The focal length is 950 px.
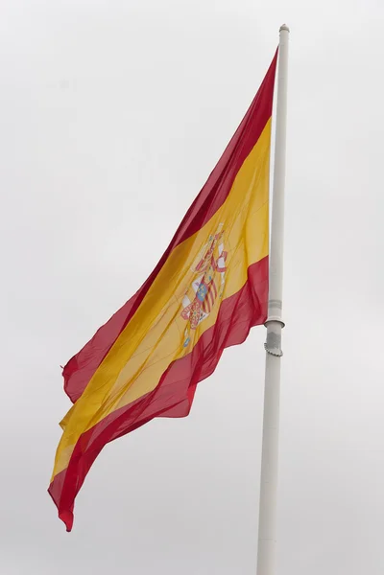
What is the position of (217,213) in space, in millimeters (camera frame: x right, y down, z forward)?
(466, -1362, 17328)

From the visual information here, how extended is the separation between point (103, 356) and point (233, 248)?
5.04 m

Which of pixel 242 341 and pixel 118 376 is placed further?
pixel 118 376

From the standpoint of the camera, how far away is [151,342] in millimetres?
17672

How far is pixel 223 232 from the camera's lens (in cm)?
1688

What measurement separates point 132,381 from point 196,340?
6.38ft

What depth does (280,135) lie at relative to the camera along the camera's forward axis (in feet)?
55.8

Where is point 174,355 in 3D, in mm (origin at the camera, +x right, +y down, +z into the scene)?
(-314, 1197, 16734)

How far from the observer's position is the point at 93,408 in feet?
60.1

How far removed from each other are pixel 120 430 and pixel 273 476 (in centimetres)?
351

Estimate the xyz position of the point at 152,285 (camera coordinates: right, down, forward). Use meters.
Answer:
(-0.77, -0.05, 18.22)

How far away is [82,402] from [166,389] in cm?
298

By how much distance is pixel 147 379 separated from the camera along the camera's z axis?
1706cm

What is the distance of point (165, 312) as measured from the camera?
17.6 m

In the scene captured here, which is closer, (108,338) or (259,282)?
(259,282)

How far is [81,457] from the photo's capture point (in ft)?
58.0

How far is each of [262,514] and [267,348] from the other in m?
2.62

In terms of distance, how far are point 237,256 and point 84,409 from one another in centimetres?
468

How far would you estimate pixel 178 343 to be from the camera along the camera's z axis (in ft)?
55.0

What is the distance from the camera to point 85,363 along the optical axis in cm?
2069

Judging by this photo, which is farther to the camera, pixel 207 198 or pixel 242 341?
pixel 207 198
